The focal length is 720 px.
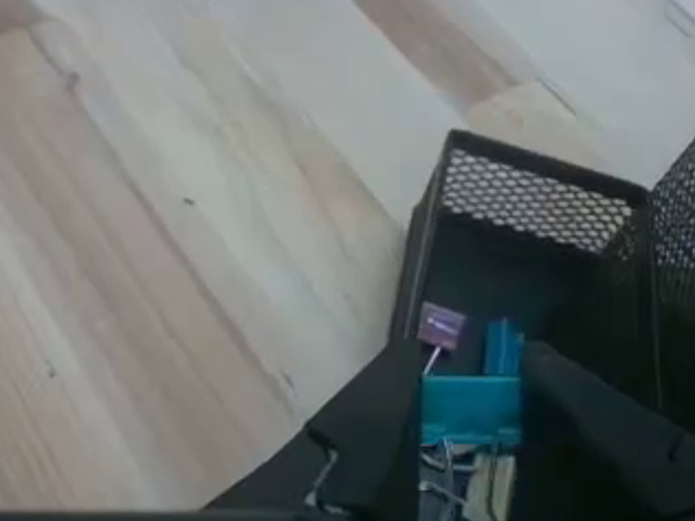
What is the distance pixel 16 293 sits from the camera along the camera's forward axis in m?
0.17

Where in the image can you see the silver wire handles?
[465, 491]

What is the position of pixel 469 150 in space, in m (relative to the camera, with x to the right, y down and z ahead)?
(0.030, -0.027, 0.174)

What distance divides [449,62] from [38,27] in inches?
5.00

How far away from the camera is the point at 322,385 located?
0.560ft

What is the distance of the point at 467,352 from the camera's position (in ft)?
0.59

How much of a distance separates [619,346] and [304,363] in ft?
0.24

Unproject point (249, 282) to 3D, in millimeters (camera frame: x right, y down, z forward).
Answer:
(-24, 5, 182)

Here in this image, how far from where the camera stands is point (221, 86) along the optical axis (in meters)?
0.21

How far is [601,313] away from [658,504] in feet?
0.40

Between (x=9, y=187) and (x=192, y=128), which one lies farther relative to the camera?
(x=192, y=128)

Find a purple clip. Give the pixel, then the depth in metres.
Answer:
(440, 324), 0.179 metres

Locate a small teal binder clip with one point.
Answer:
(471, 405)

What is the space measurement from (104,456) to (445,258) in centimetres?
9.5

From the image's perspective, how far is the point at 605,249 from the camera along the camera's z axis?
0.604 feet

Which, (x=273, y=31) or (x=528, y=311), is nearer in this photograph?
(x=528, y=311)

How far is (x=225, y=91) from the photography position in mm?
213

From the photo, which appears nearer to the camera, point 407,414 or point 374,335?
point 407,414

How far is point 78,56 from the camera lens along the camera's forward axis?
0.689 feet

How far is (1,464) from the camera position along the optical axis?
150 millimetres
